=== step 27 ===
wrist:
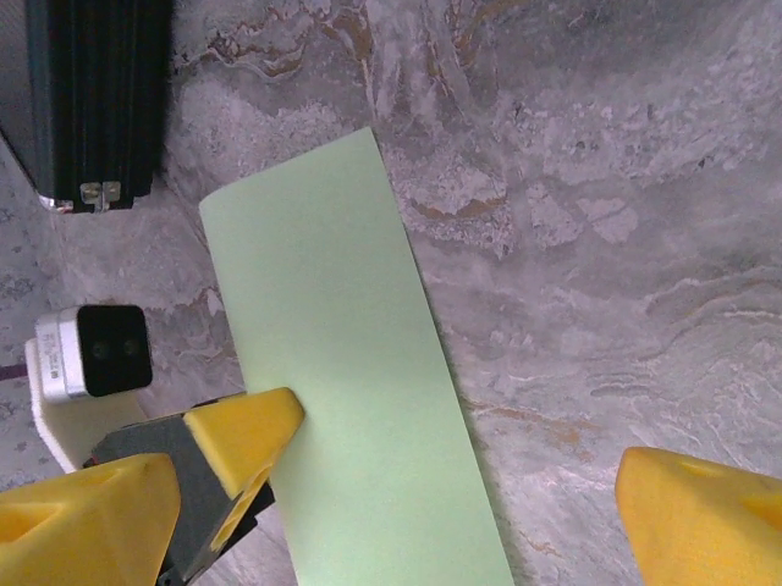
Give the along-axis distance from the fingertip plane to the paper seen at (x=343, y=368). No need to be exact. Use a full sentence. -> The paper seen at (x=343, y=368) lies ahead of the gripper tips, along the gripper axis, by 105 millimeters.
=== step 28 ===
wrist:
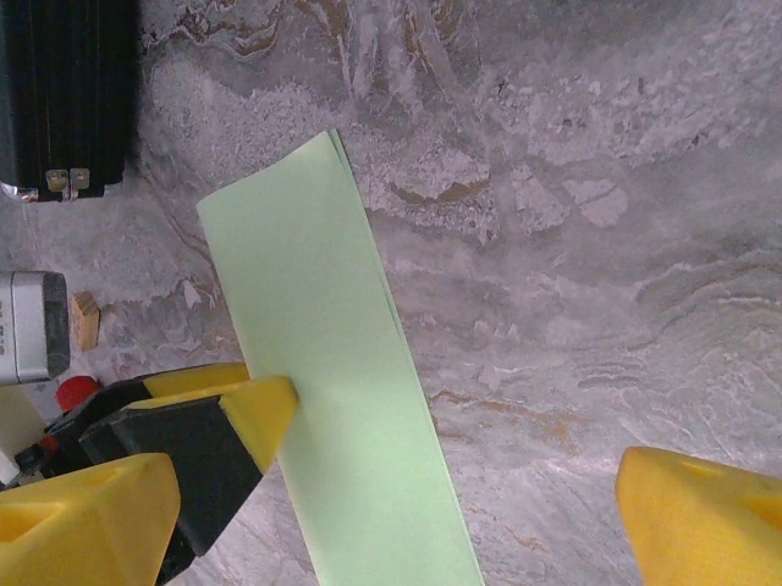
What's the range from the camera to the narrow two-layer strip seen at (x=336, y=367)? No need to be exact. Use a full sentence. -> From the viewpoint of this photo, the narrow two-layer strip seen at (x=336, y=367) is 217 millimeters away.
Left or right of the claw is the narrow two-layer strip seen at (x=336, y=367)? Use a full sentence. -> For alignment with the narrow two-layer strip seen at (x=336, y=367), the direction of travel is left.
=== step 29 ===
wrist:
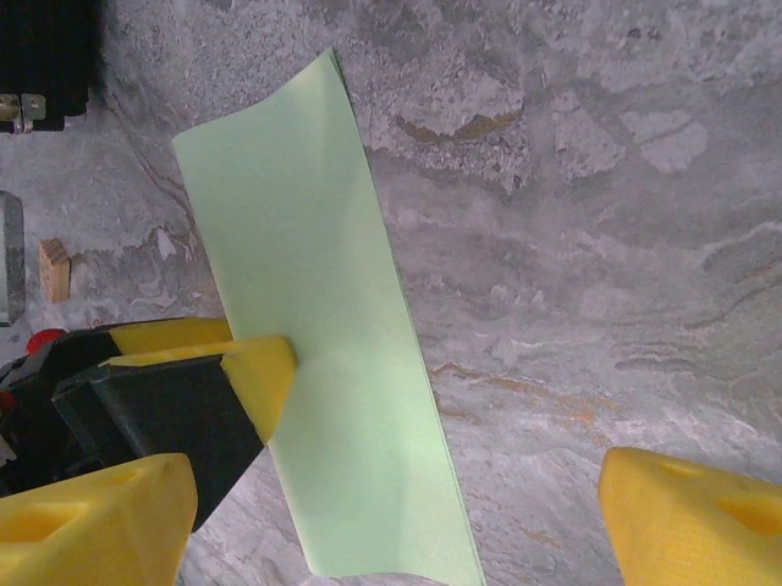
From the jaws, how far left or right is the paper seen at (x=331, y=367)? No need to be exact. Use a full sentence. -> With respect to the gripper tips, the lateral displacement of the paper seen at (x=331, y=367) is 26 millimeters left.
